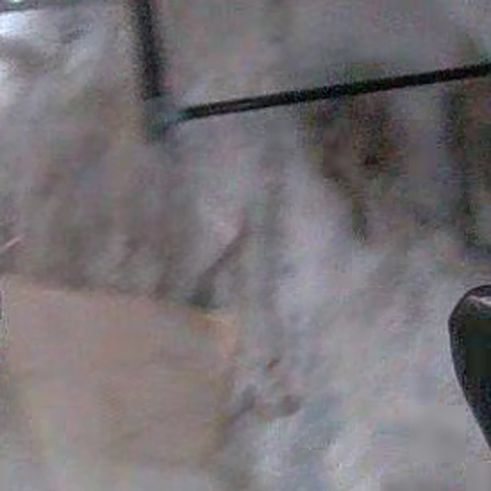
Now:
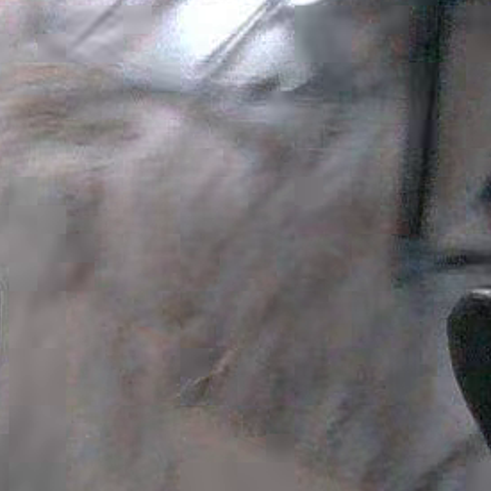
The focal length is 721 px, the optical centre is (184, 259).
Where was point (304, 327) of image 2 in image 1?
[81, 191]
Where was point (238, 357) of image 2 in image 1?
[30, 227]
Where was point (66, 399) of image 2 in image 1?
out of view
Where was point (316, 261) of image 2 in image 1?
[81, 137]
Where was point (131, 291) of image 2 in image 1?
out of view
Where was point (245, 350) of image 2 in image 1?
[35, 220]
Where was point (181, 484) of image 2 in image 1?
[4, 337]
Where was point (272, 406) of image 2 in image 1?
[68, 257]
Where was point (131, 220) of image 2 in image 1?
out of view
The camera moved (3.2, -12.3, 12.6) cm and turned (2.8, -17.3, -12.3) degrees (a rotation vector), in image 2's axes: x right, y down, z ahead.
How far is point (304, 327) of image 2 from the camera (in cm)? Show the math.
In image 1: (81, 191)
Lens distortion: small
Without the rotation = (81, 191) rotated by (-2.8, 17.3, 12.3) degrees = (312, 229)
Disparity in y = 229 − 327 = -98 px
Pixels from centre = 229 − 259 = -30 px
Depth = (focal length × move down − pixels from centre × move ahead) / disparity = (721 × (-12.3) − (-30) × 12.6) / (-98) = (-8868.3 − (-378)) / (-98) = -8490.3 / (-98) = 86.6 cm
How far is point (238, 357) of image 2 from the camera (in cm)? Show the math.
In image 1: (30, 227)
Lens distortion: small
Without the rotation = (30, 227) rotated by (-2.8, 17.3, 12.3) degrees = (255, 254)
Disparity in y = 254 − 357 = -103 px
Pixels from centre = 254 − 259 = -5 px
Depth = (focal length × move down − pixels from centre × move ahead) / disparity = (721 × (-12.3) − (-5) × 12.6) / (-103) = (-8868.3 − (-63)) / (-103) = -8805.3 / (-103) = 85.5 cm
